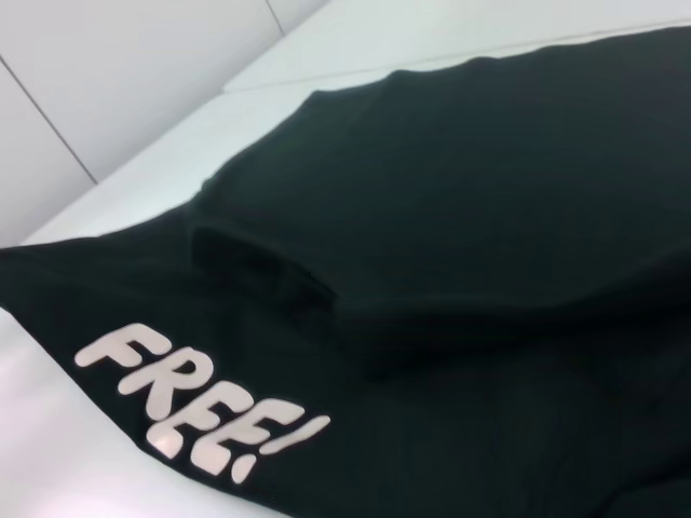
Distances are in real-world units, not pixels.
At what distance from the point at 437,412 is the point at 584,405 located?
63 millimetres

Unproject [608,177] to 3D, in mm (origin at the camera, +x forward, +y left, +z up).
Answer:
(377, -147, 48)

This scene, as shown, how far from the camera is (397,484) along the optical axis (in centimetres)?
27.0

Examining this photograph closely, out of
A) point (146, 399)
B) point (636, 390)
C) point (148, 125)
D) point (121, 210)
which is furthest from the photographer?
point (148, 125)

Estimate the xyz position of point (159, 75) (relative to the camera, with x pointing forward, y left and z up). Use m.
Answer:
(0.969, 0.283, 0.275)

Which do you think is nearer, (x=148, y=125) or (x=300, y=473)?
(x=300, y=473)

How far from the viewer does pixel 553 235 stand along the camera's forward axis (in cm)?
35.7

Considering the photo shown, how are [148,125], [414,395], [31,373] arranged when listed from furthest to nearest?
[148,125] → [31,373] → [414,395]

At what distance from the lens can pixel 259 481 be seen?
0.995ft

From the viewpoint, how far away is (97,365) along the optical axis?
1.395 ft

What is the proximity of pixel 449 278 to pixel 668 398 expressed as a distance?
0.139 meters

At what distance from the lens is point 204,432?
0.345 meters

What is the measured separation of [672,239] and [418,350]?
13.2 centimetres

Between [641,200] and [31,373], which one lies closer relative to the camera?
[641,200]

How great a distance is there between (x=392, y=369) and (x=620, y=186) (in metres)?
0.165

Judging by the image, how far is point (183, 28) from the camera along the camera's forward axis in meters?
0.981

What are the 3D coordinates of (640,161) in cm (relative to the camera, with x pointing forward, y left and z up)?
(37.8, -16.5, 5.7)

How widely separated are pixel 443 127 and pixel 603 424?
31.1cm

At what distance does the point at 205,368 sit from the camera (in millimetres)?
388

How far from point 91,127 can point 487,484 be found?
83.1 centimetres

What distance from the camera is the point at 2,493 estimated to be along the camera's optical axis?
39.3 cm

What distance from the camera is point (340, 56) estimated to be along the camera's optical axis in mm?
828

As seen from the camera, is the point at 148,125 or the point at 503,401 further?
the point at 148,125
